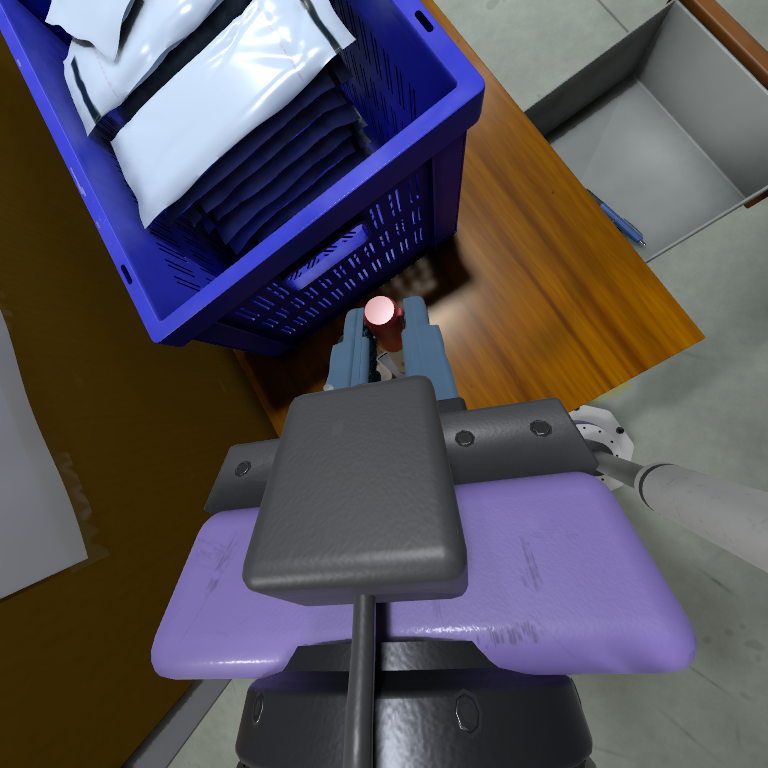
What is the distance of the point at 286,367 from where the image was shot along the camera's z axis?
0.401m

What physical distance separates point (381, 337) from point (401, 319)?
1.4 cm

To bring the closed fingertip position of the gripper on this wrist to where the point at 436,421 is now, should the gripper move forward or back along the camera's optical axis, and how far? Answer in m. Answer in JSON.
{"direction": "back", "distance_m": 0.106}

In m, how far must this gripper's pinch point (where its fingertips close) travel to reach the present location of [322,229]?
0.116

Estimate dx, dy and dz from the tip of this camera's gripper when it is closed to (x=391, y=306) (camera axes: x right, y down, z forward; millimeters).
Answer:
(1, -4, -23)

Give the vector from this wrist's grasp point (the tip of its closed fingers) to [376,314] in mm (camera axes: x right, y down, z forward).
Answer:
(-6, 0, -22)

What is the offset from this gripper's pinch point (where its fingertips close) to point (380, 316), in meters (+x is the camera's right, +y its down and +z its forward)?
(-0.004, 0.001, -0.022)

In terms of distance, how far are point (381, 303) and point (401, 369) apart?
0.112 m

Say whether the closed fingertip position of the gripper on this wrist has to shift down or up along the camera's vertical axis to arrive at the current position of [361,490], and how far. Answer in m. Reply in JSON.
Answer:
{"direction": "down", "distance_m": 0.050}

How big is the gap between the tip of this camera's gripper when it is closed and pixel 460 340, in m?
0.222

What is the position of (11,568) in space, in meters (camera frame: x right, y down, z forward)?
(-0.187, 0.092, 0.138)

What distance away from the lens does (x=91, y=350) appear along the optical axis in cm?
23.3

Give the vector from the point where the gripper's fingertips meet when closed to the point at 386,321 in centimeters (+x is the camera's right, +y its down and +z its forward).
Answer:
(-0.2, 0.4, -2.3)

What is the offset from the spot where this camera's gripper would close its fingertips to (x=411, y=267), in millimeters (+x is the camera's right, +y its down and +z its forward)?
(34, -123, 215)

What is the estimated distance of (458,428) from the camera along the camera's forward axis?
0.071m

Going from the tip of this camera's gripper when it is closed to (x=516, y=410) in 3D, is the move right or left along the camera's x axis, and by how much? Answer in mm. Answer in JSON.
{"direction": "right", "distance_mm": 31}

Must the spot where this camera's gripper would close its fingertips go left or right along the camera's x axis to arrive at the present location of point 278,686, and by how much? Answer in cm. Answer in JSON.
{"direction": "left", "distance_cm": 1.9}

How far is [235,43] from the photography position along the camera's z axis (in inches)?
10.10

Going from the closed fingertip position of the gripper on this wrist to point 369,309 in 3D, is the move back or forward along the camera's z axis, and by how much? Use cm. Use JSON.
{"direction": "back", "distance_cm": 2.1}

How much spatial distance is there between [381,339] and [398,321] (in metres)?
0.017
